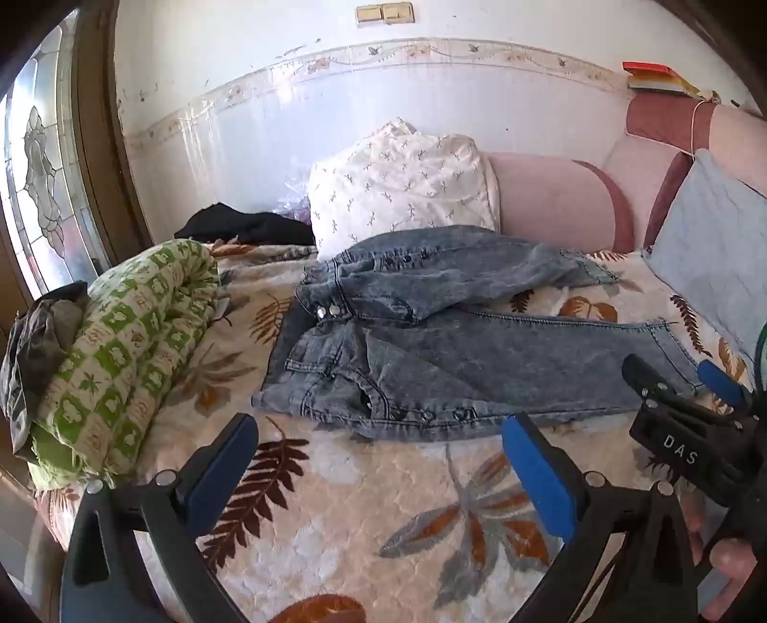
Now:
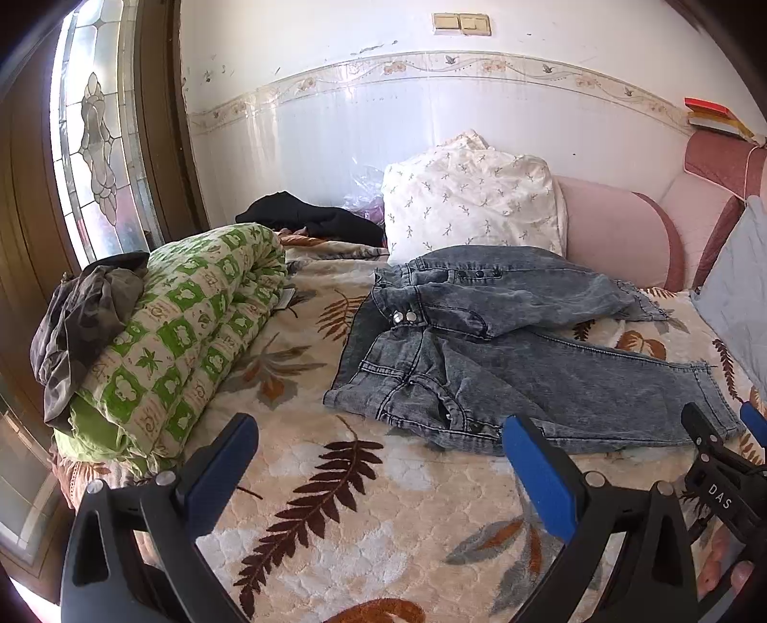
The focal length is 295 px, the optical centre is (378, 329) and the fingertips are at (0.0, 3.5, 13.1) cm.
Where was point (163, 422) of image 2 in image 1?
[109, 440]
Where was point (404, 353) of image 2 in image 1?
[328, 347]
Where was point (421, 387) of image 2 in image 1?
[343, 379]
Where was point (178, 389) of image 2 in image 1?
[119, 408]
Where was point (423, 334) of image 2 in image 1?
[346, 326]
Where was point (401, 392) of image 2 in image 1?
[323, 387]
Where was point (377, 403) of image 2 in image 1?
[299, 400]
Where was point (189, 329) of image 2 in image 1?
[123, 349]
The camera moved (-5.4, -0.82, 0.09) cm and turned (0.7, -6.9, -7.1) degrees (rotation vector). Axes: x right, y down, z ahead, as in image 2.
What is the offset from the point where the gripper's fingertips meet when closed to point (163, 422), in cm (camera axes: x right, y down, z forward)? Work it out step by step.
Same point in image 1: (109, 440)
Lens distortion: too large to triangulate
Estimated depth ~ 22.1 cm
Right of the camera ~ -21.1 cm
Down from the camera ~ 9.1 cm
Offset = (right, down, depth) - fingertips = (-21.1, 9.1, 22.1) - (0.0, 3.5, 13.1) = (-21.1, 5.6, 9.0) cm
Between the fingers? no
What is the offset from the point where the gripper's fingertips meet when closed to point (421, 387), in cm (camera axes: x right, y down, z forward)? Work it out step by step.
Same point in image 1: (343, 379)
Lens distortion: small
With the camera's turn undone = (343, 379) rotated by (-0.7, 6.9, 7.1) degrees = (372, 380)
Shift in x = 372 - 421 = -49 px
Pixels from centre = 372 - 378 = -6 px
Depth = (focal length * move right - pixels from centre * move ahead) / shift = (295 * (-5.4) - (-6) * 0.09) / (-49) = (-1593 - (-0.54)) / (-49) = -1592.46 / (-49) = 32.5 cm
Right of the camera ~ 4.9 cm
Down from the camera ~ 6.6 cm
Offset = (right, down, depth) - fingertips = (4.9, 6.6, 32.5) - (0.0, 3.5, 13.1) = (4.9, 3.1, 19.4) cm
Between the fingers? no
